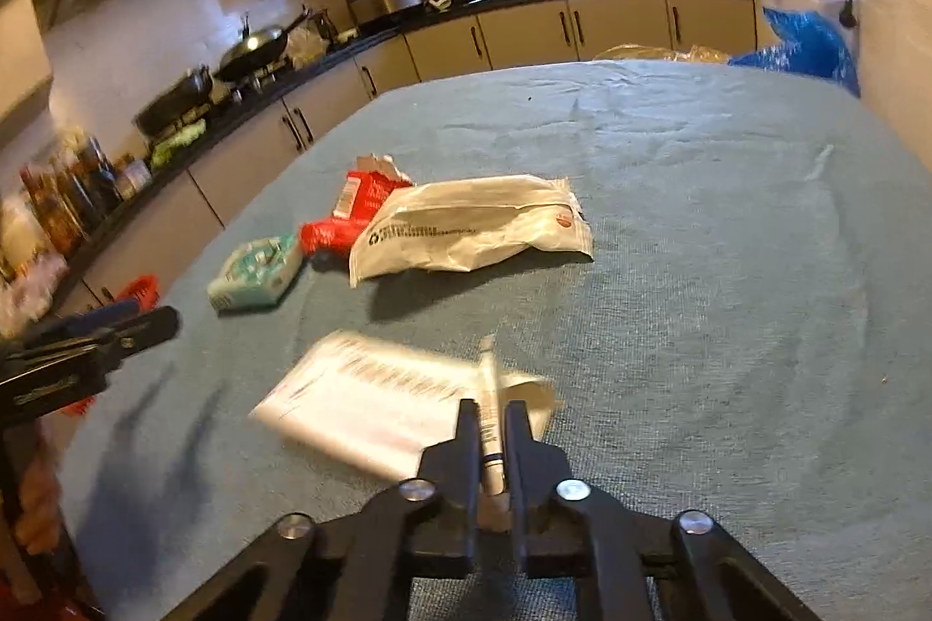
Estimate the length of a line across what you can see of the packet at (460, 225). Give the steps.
Real span: about 12.0 cm
Endpoints: (357, 239), (581, 210)
Span in the image = sqrt((581 - 357)^2 + (239 - 210)^2) = 226 px
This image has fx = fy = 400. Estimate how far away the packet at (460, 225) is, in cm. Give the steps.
Distance = focal length * real span / span in the image = 400 * 12.0 / 226 = 21.2 cm
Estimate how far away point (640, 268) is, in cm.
18.1
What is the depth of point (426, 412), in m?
0.137
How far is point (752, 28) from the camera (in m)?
0.914
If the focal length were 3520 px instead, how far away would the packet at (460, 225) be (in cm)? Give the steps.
Distance = focal length * real span / span in the image = 3520 * 12.0 / 226 = 186.9 cm
